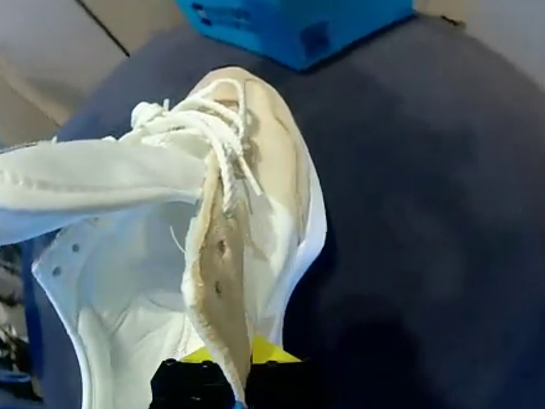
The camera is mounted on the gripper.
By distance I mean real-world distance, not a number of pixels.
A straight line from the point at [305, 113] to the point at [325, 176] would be 9.0 centimeters long.
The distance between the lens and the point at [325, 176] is 24.5 centimeters.
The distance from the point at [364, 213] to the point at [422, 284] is 7.8 centimeters.
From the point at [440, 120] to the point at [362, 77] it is 11.2 centimeters.
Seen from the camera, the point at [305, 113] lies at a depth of 28.8 centimeters.
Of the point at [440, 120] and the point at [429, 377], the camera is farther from the point at [440, 120].
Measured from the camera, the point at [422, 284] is 17.7 centimeters away.
